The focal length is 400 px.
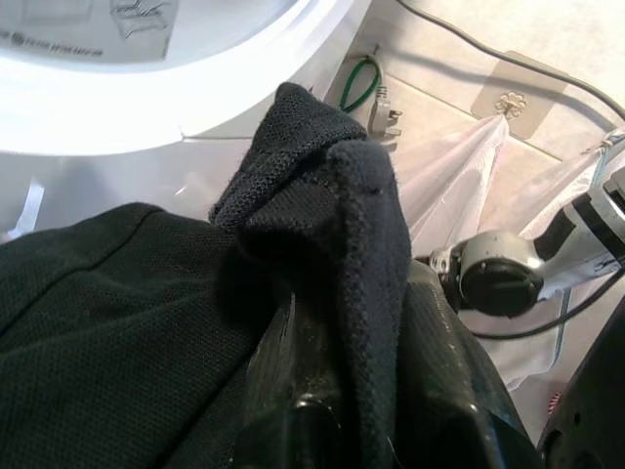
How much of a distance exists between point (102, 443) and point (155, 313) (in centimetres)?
2.7

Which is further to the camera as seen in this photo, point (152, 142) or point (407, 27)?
point (407, 27)

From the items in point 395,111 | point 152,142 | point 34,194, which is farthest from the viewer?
point 395,111

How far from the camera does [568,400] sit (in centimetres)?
24.7

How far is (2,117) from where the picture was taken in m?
0.18

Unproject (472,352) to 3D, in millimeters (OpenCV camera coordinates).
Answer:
(25, 19, 63)

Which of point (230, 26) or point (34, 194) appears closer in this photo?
point (34, 194)

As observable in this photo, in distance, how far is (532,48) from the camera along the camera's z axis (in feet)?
1.51

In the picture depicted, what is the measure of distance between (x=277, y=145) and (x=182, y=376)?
5.3 centimetres

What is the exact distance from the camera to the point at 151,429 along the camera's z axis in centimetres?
7.6

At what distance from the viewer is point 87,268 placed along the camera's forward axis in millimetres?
99

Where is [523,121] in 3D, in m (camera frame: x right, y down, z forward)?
(0.249, -0.134, 0.475)

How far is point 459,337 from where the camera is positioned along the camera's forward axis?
64 mm

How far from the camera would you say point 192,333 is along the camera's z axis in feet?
0.30

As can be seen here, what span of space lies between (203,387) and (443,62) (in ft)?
1.71

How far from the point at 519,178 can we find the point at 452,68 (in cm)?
16.0

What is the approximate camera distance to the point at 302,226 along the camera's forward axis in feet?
0.21

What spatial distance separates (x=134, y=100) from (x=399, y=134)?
1.209ft

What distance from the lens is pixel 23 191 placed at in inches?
7.78

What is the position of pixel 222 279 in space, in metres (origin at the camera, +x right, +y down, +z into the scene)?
(-0.024, 0.012, 0.100)

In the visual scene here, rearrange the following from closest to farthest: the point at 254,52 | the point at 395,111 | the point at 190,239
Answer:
the point at 190,239, the point at 254,52, the point at 395,111

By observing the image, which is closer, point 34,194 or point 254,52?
point 34,194

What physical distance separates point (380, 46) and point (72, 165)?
442 millimetres
